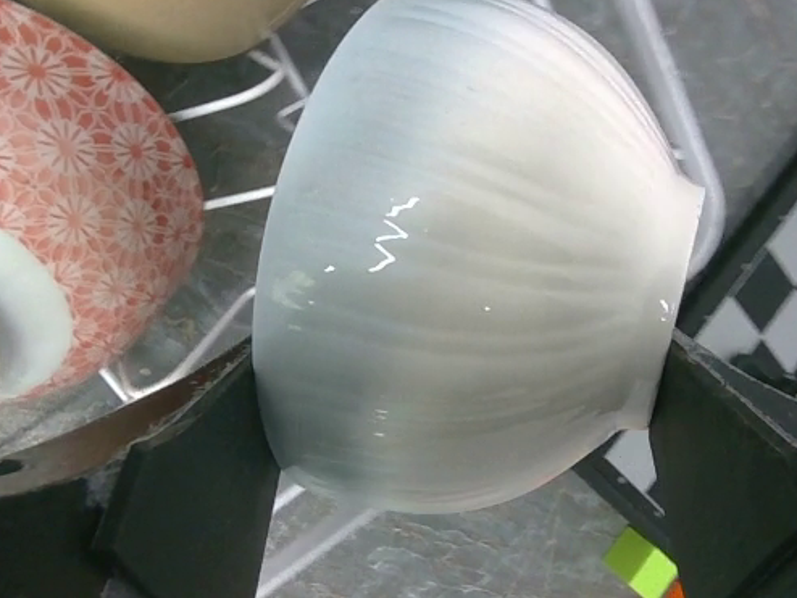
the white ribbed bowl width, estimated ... 7.2 cm
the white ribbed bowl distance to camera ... 10.9 cm
